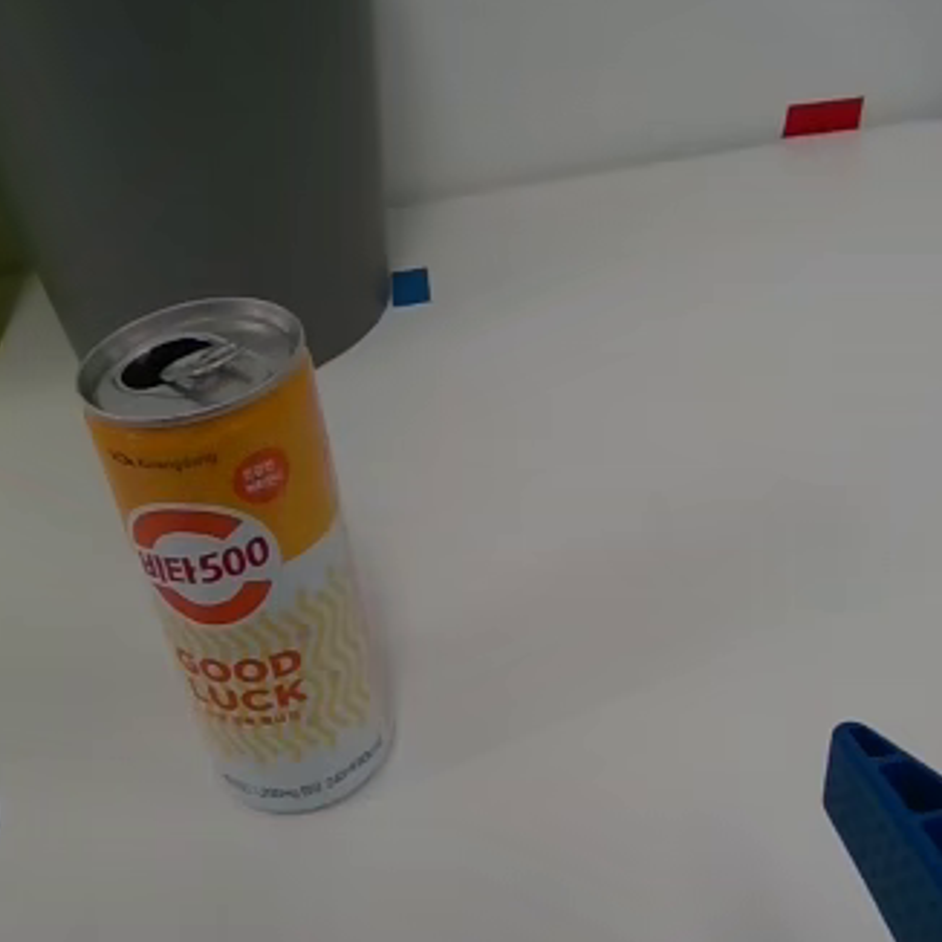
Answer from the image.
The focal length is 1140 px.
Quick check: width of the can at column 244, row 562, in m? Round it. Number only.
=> 0.05
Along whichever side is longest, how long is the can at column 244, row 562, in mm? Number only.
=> 139
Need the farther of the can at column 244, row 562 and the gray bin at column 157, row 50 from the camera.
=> gray bin
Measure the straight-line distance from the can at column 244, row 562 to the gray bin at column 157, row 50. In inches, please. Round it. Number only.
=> 9
